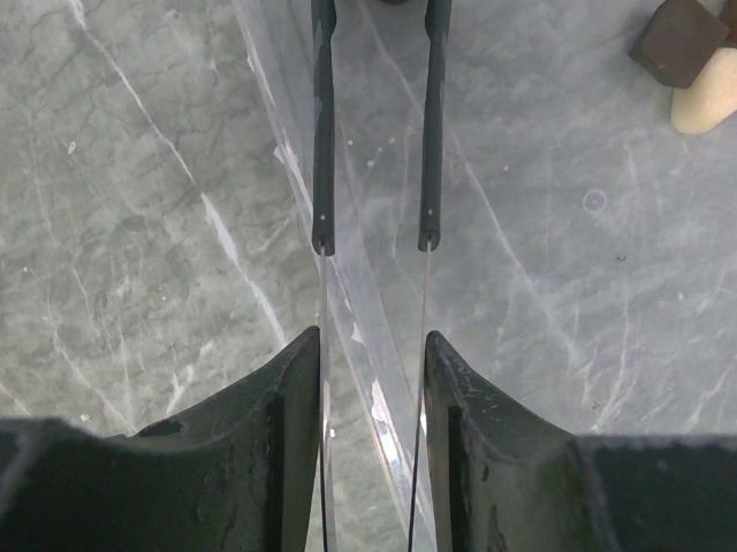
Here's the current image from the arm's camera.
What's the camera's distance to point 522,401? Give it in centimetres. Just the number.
23
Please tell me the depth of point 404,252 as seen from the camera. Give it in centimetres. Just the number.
22
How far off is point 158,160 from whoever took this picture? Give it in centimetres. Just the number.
21
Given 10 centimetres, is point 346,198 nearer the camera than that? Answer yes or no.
No.
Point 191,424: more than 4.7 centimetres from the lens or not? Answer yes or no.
Yes.
